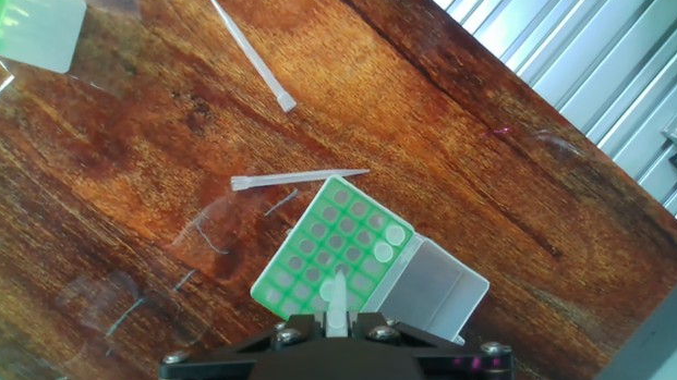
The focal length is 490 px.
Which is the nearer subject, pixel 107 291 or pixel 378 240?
pixel 378 240

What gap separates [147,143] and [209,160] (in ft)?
0.226

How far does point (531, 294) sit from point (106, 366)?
0.475 metres

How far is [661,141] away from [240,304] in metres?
0.503

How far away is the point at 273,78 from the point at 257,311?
25.6cm

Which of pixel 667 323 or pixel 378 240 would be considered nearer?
pixel 378 240

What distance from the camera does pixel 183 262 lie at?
54.4cm

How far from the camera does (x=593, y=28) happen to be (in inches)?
21.28

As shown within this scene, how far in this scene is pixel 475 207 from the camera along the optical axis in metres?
0.544

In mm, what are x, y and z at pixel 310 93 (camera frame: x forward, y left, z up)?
(537, 31, 106)

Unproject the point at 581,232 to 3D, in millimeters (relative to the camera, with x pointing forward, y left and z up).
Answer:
(547, -270, -47)

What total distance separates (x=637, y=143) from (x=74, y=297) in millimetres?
643

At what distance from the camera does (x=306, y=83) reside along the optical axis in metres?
0.537

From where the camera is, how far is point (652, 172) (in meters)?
0.549

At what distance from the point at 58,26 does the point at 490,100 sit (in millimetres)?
467

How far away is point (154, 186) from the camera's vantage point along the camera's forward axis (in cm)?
54.0

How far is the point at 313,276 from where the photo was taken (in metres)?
0.408

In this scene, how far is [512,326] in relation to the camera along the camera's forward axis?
55.1 centimetres

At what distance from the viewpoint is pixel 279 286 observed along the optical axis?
16.00 inches

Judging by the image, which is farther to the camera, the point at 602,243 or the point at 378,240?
the point at 602,243

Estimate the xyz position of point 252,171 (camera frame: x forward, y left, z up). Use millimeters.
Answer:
(540, 94, 20)
